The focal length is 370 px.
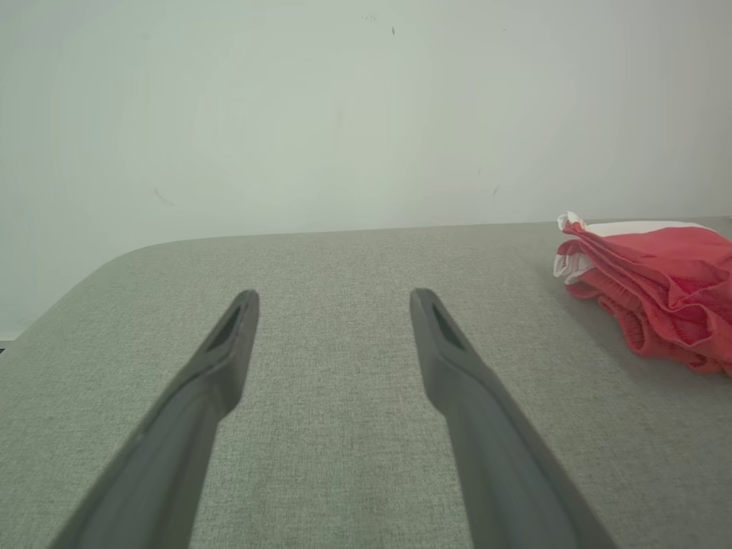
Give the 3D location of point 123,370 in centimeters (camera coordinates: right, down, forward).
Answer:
(-18.9, 7.5, 26.8)

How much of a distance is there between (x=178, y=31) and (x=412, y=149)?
40.2cm

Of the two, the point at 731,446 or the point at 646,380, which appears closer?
the point at 731,446

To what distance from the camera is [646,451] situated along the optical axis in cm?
21.9

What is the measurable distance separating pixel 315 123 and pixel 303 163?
0.221 feet

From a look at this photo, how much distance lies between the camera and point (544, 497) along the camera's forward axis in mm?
58

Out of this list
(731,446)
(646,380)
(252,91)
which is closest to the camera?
(731,446)

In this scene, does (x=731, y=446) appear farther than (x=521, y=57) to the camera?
No

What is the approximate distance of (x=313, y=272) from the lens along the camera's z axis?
1.271ft

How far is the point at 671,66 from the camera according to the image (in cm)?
62.6

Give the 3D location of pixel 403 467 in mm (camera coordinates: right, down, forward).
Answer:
(22, 110, 210)

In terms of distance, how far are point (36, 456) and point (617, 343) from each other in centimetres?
41.2

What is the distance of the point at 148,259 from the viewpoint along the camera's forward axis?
17.74 inches

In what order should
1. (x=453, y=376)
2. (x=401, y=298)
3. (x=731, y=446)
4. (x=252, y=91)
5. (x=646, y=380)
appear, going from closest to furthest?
(x=453, y=376) → (x=731, y=446) → (x=646, y=380) → (x=401, y=298) → (x=252, y=91)

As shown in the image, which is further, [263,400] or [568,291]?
[568,291]

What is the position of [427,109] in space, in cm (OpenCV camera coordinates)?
(9.8, -26.7, 62.1)

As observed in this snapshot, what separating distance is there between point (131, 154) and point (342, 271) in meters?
0.47

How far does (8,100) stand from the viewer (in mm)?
530

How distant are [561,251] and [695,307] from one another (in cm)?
11.1

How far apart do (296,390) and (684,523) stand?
225 mm

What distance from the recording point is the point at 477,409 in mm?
76

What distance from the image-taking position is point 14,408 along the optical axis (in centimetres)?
24.2

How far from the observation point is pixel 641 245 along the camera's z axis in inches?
12.37
